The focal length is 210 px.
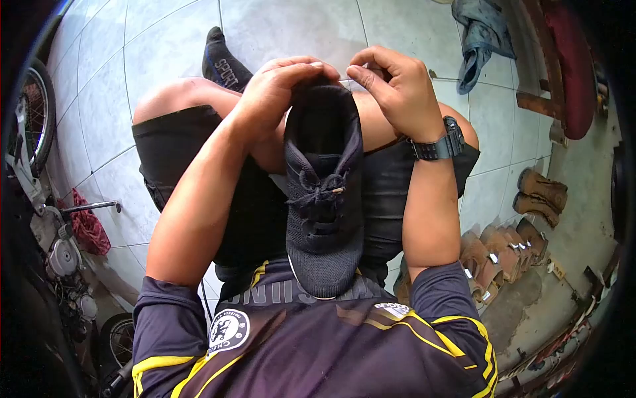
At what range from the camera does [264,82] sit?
0.595 ft

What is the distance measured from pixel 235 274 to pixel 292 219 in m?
0.170

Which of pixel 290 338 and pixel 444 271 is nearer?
pixel 290 338

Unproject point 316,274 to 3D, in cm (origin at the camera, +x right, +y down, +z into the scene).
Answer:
(0.0, 10.3, 24.7)

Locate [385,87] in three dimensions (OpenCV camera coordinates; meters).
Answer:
(0.075, -0.116, 0.194)

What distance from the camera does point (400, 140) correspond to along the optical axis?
294 mm

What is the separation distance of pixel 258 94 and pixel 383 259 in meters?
0.340

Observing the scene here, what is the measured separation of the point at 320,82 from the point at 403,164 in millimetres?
168

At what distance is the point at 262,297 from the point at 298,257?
0.077m

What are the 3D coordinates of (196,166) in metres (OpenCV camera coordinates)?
(-0.133, -0.030, 0.198)

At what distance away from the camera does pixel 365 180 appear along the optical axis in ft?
1.055

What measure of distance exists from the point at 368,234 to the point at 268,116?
0.238 m

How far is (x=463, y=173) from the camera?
28.4 cm

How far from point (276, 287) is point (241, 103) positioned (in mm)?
238

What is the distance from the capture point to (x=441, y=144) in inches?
7.76

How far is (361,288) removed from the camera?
26.5 cm

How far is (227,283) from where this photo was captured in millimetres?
317

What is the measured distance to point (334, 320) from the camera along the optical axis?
20.0 centimetres

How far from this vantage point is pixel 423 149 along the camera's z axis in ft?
0.709
